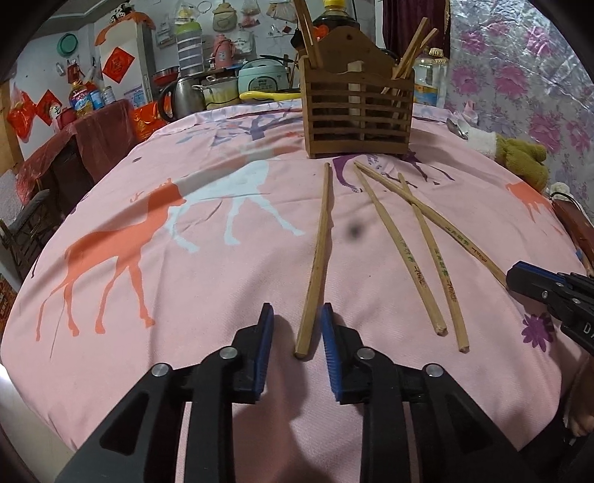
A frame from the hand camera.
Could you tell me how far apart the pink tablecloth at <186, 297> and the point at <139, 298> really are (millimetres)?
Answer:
Approx. 42 millimetres.
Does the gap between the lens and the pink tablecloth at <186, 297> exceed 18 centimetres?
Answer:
Nope.
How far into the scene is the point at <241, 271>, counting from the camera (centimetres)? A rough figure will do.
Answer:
Approx. 15 centimetres.
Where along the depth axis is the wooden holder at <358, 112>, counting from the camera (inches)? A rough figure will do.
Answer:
Approx. 9 inches.
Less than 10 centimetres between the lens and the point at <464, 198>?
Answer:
Nope.
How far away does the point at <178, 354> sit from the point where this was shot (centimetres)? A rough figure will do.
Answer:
Approx. 11 centimetres.
